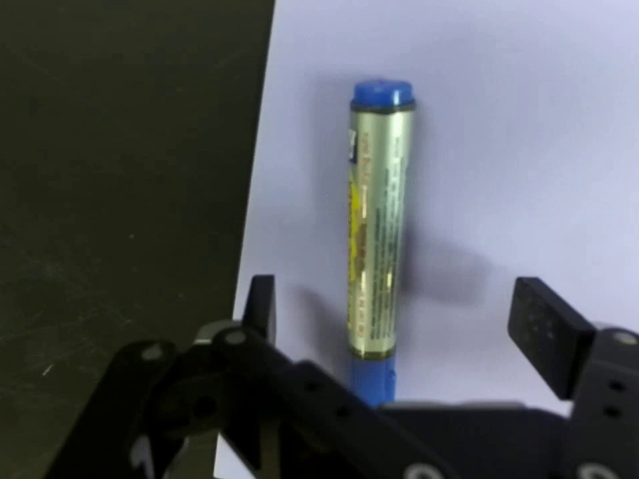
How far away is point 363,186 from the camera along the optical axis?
15.3cm

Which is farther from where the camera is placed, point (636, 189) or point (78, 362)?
point (78, 362)

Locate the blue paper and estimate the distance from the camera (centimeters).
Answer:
[577, 166], 16.1 centimeters

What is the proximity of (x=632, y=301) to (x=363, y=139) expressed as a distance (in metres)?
0.119

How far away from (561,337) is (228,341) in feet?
0.288

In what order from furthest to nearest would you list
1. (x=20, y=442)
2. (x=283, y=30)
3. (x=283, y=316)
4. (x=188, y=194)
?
(x=20, y=442) → (x=283, y=316) → (x=188, y=194) → (x=283, y=30)

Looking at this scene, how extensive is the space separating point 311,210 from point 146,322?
3.34 inches

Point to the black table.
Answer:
(65, 166)

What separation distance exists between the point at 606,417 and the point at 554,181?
3.82 inches

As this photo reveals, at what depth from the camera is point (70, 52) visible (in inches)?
6.04

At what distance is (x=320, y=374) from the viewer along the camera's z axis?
0.096m

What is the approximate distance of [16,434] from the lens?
23.0 cm

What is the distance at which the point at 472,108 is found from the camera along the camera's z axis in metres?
0.155

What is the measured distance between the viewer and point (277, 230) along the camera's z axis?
17.7cm

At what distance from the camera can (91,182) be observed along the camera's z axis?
6.77 inches

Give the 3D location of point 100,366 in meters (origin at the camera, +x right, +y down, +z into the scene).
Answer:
(-0.095, 0.055, 0.209)

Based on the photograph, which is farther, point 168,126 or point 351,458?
point 168,126

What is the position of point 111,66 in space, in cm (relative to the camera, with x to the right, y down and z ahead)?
(-6.6, -5.5, 15.5)

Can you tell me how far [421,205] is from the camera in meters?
0.170
